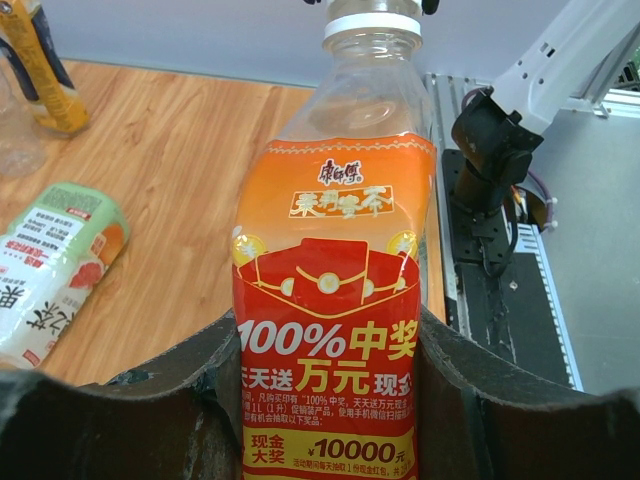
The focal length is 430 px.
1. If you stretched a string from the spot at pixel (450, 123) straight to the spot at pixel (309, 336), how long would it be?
The distance is about 0.653m.
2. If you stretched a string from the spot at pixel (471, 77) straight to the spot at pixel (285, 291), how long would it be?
The distance is about 0.783m.
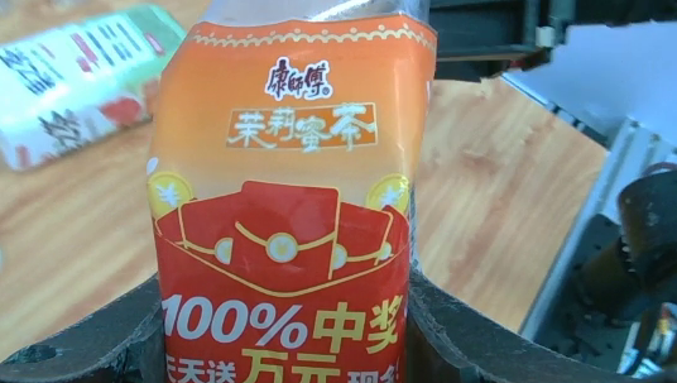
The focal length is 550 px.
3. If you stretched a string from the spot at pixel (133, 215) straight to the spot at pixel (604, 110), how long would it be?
The distance is about 0.623m.
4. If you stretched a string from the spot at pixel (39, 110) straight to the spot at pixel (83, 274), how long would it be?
The distance is about 0.124m.
